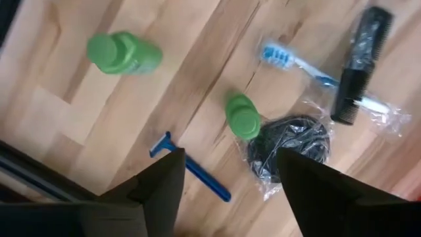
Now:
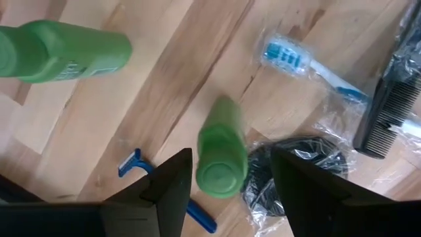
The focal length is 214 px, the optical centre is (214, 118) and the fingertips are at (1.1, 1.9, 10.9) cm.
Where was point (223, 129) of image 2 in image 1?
[244, 99]
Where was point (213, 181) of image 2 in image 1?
[242, 126]
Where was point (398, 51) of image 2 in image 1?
[354, 49]
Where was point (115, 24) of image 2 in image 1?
[150, 36]
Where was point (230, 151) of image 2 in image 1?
[252, 108]
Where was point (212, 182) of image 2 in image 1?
[242, 127]
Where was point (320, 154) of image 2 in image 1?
[307, 127]
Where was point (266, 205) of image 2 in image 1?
[270, 170]
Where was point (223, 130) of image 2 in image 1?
[244, 99]
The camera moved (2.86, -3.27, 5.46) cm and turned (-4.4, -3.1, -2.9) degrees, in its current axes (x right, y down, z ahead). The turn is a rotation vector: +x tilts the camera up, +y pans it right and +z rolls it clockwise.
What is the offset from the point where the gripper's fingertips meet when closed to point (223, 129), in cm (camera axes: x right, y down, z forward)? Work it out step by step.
In image 1: (244, 99)
Lens distortion: small
With the camera's turn undone = (244, 99) rotated by (4.4, 3.1, 2.9) degrees = (258, 84)
Shift in y = 84 - 129 = -45 px
Pixels from centre = 84 - 118 = -34 px
Depth = (focal length × move down - pixels from centre × move ahead) / shift = (214 × (-3.27) - (-34) × 5.46) / (-45) = (-699.78 - (-185.64)) / (-45) = -514.14 / (-45) = 11.4 cm
Right of the camera = (x - centre x) × depth / focal length = (223 - 214) × 11.4 / 214 = 0.5 cm
Down from the camera = (y - centre y) × depth / focal length = (129 - 118) × 11.4 / 214 = 0.6 cm
From the fingertips = (right, down, depth) - fingertips = (0.5, 0.6, 11.4) - (1.1, 1.9, 10.9) = (-0.6, -1.3, 0.5) cm
If I closed now, would that point be between the fingertips? maybe
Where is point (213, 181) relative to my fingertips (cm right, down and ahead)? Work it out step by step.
In image 1: (242, 126)
Lens distortion: small
With the camera's turn undone = (242, 126) rotated by (4.4, 3.1, 2.9) degrees = (254, 111)
Shift in y = 111 - 181 = -70 px
Pixels from centre = 111 - 118 = -7 px
Depth = (focal length × move down - pixels from centre × move ahead) / shift = (214 × (-3.27) - (-7) × 5.46) / (-70) = (-699.78 - (-38.22)) / (-70) = -661.56 / (-70) = 9.5 cm
Right of the camera = (x - centre x) × depth / focal length = (213 - 214) × 9.5 / 214 = 0.0 cm
Down from the camera = (y - centre y) × depth / focal length = (181 - 118) × 9.5 / 214 = 2.8 cm
From the fingertips = (right, down, depth) - fingertips = (0.0, 2.8, 9.5) - (1.1, 1.9, 10.9) = (-1.1, 0.9, -1.4) cm
If I closed now, would that point be between the fingertips? yes
